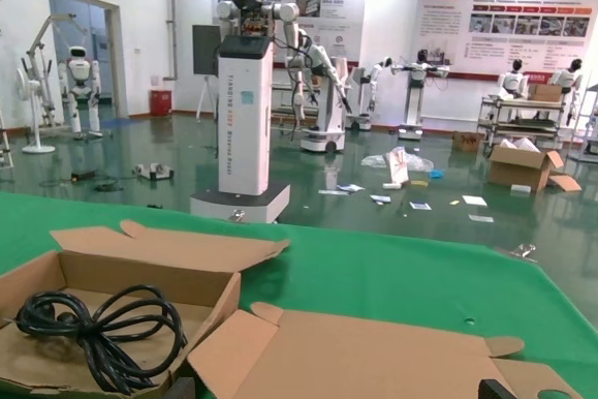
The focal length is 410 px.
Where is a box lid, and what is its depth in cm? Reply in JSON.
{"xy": [157, 246], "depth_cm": 64.3}
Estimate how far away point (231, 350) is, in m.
0.36
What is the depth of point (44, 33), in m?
5.26
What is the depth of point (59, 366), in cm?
39.4
